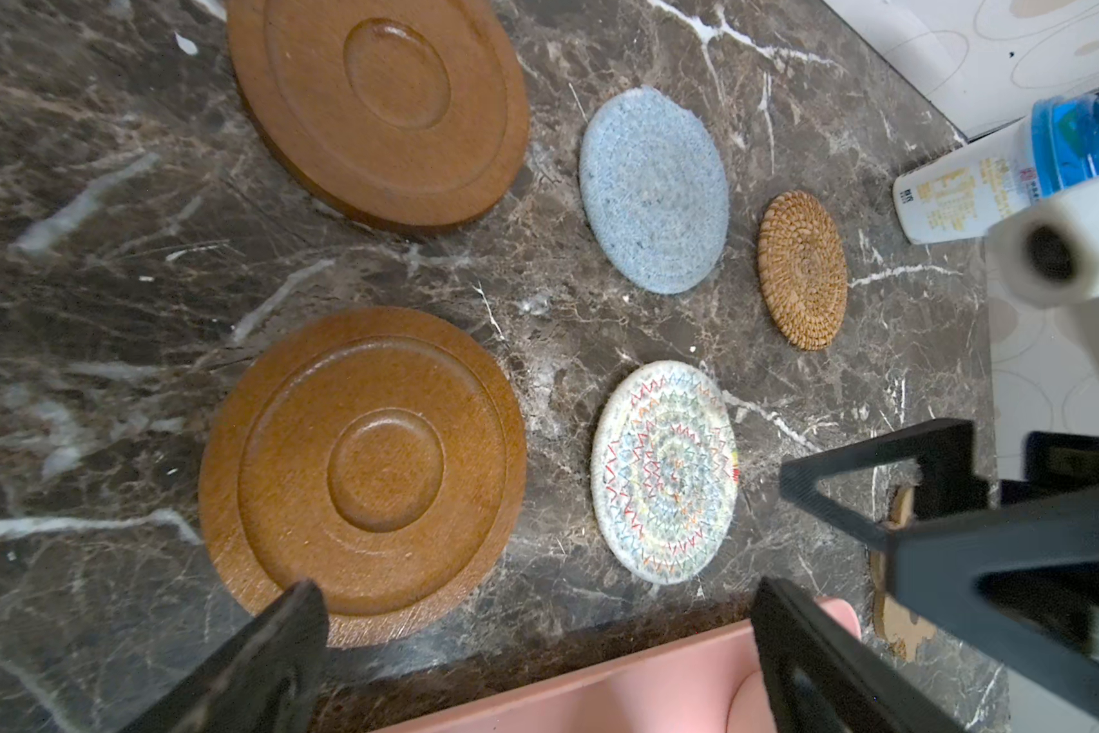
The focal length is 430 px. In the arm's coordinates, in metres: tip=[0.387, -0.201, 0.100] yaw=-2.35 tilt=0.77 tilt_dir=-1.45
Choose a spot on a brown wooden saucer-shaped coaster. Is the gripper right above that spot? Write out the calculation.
Brown wooden saucer-shaped coaster: at (366, 461)
Spot straight below the gripper: (430, 526)
Error right in the picture ≈ -0.022 m
Error up in the picture ≈ 0.023 m
Picture right, in the arm's axes = (cos(yaw), sin(yaw)) = (cos(-2.35), sin(-2.35)) = (-0.703, -0.711)
Picture up, in the arm's axes = (-sin(yaw), cos(yaw)) = (0.711, -0.703)
Move = error right * picture right + error up * picture up = -0.022 * (-0.703, -0.711) + 0.023 * (0.711, -0.703) = (0.032, -0.001) m
Goal = tip + move = (0.387, -0.201) + (0.032, -0.001) = (0.419, -0.202) m
Length of the move = sqrt(0.032^2 + (-0.001)^2) = 0.032 m
Lined up (within 0.02 m)? 0.032 >= 0.02, so no
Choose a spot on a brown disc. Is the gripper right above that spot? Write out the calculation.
Brown disc: at (379, 74)
Spot straight below the gripper: (430, 526)
Error right in the picture ≈ -0.024 m
Error up in the picture ≈ 0.159 m
Picture right, in the arm's axes = (cos(yaw), sin(yaw)) = (cos(-2.35), sin(-2.35)) = (-0.703, -0.711)
Picture up, in the arm's axes = (-sin(yaw), cos(yaw)) = (0.711, -0.703)
Move = error right * picture right + error up * picture up = -0.024 * (-0.703, -0.711) + 0.159 * (0.711, -0.703) = (0.130, -0.095) m
Goal = tip + move = (0.387, -0.201) + (0.130, -0.095) = (0.517, -0.296) m
Length of the move = sqrt(0.130^2 + (-0.095)^2) = 0.161 m
Lined up (within 0.02 m)? 0.161 >= 0.02, so no
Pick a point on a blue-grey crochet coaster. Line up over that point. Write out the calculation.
Blue-grey crochet coaster: at (654, 189)
Spot straight below the gripper: (430, 526)
Error right in the picture ≈ 0.118 m
Error up in the picture ≈ 0.150 m
Picture right, in the arm's axes = (cos(yaw), sin(yaw)) = (cos(-2.35), sin(-2.35)) = (-0.703, -0.711)
Picture up, in the arm's axes = (-sin(yaw), cos(yaw)) = (0.711, -0.703)
Move = error right * picture right + error up * picture up = 0.118 * (-0.703, -0.711) + 0.150 * (0.711, -0.703) = (0.024, -0.189) m
Goal = tip + move = (0.387, -0.201) + (0.024, -0.189) = (0.411, -0.390) m
Length of the move = sqrt(0.024^2 + (-0.189)^2) = 0.191 m
Lined up before moving (within 0.02 m)? 0.191 >= 0.02, so no
